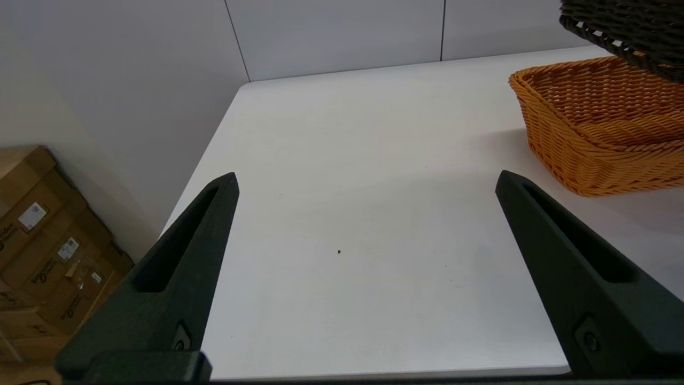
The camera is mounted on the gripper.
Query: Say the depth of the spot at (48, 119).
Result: 78.3 cm.
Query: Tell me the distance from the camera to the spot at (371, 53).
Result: 67.1 cm.
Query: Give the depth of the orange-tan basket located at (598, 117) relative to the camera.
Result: 48.2 cm.
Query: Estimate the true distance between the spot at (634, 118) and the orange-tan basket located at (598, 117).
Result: 5.4 cm.
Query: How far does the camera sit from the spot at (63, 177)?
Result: 91.1 cm.
